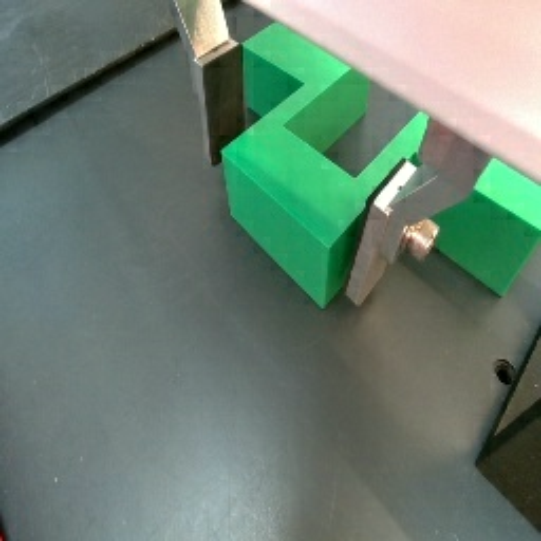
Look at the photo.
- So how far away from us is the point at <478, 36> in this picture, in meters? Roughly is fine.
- Roughly 0.06 m from the viewpoint.
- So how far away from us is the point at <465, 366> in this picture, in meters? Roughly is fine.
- 0.12 m or so.
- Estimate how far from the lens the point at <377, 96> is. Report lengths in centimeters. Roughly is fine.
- It's 21 cm away.
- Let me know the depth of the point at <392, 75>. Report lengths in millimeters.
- Roughly 69 mm from the viewpoint.
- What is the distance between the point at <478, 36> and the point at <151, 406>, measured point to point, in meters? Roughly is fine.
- They're about 0.12 m apart.
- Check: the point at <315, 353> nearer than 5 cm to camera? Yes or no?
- no
